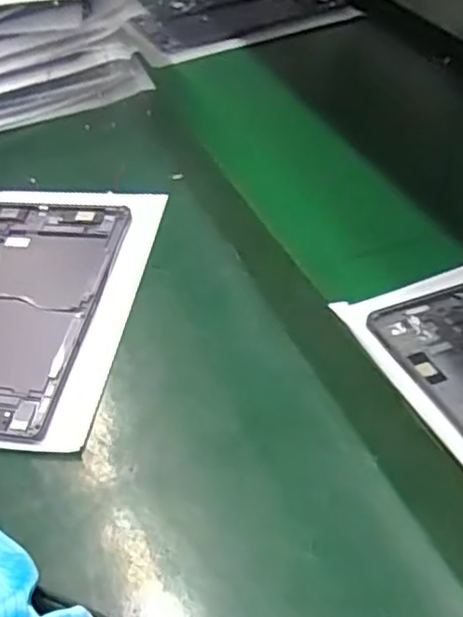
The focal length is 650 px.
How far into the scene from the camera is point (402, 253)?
0.54 meters

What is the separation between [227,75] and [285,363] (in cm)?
49.5

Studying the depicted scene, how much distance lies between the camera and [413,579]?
32.5 cm

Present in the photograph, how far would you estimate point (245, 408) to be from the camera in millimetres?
415

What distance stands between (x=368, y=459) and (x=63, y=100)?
1.730ft

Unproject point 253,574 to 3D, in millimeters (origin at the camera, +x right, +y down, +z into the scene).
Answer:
(12, 141, 331)

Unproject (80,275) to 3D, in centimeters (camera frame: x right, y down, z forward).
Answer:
(-12.1, -2.5, 51.9)

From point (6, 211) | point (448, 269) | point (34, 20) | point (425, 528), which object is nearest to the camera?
point (425, 528)

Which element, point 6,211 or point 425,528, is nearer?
point 425,528

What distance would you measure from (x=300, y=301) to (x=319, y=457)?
0.14 metres

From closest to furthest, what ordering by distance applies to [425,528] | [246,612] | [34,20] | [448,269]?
[246,612], [425,528], [448,269], [34,20]

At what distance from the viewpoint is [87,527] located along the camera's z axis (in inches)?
13.96

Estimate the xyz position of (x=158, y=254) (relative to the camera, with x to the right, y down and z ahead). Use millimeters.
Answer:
(-62, -41, 544)

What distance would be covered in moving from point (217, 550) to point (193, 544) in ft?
0.05

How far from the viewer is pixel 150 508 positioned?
364mm

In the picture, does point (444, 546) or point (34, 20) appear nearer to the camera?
point (444, 546)

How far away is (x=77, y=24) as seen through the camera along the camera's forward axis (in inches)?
27.23

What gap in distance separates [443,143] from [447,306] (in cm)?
44.5

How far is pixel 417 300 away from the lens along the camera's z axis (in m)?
0.49

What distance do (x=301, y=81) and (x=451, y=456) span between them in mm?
657

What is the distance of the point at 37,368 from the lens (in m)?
0.44

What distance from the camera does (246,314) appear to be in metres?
0.48

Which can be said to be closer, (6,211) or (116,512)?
(116,512)
